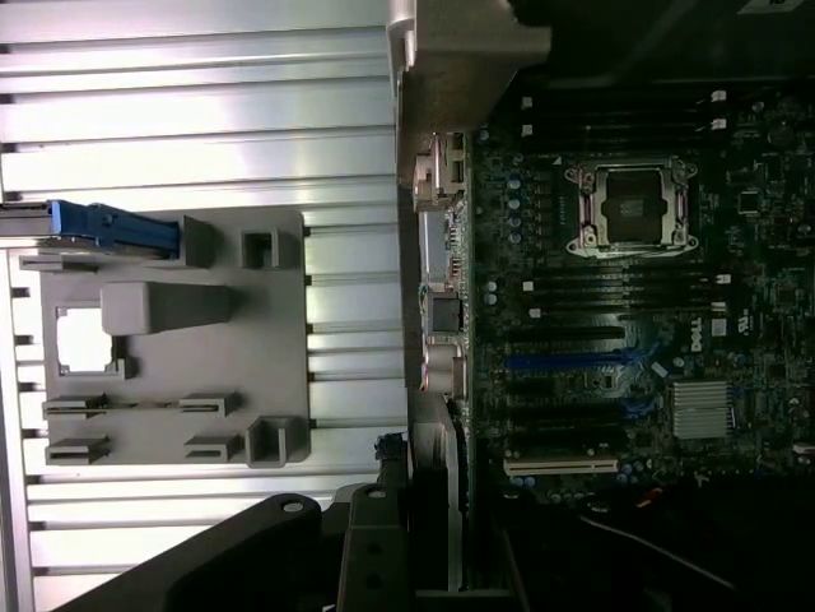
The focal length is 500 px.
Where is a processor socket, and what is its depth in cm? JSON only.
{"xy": [632, 204], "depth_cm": 38.3}
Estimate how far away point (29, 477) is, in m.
0.427
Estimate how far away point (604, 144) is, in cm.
38.2
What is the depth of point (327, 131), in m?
0.405
